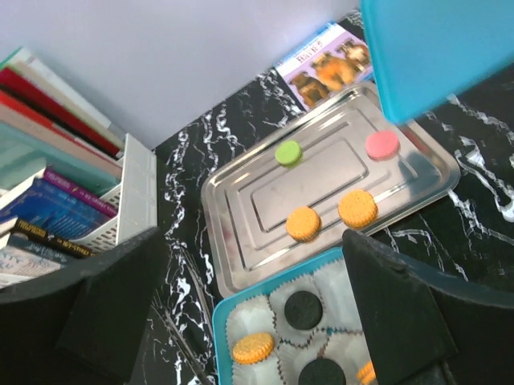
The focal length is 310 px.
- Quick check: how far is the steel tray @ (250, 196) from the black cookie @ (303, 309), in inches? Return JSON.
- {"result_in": 8.5}
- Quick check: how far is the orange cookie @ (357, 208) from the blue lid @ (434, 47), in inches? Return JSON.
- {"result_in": 7.7}
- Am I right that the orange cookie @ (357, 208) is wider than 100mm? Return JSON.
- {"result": false}
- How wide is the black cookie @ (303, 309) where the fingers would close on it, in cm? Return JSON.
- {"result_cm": 4.4}
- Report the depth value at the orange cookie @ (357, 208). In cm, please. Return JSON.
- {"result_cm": 39.8}
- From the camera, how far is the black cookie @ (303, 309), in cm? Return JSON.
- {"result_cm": 36.3}
